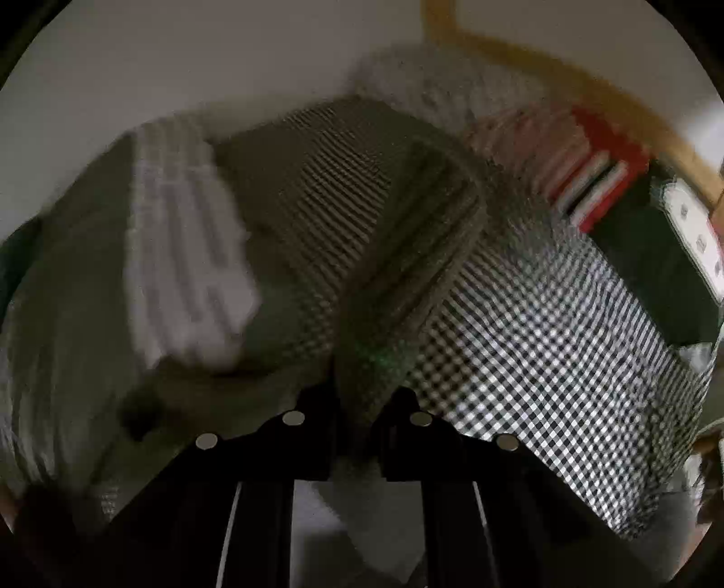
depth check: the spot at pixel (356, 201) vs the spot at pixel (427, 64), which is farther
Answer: the spot at pixel (427, 64)
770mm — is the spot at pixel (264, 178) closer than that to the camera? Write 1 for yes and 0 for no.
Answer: 1
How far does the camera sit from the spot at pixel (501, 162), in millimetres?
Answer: around 424mm
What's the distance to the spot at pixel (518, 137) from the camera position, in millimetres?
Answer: around 388mm
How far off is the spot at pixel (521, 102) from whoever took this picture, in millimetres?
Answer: around 385mm
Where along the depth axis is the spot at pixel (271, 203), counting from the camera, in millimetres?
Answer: around 457mm
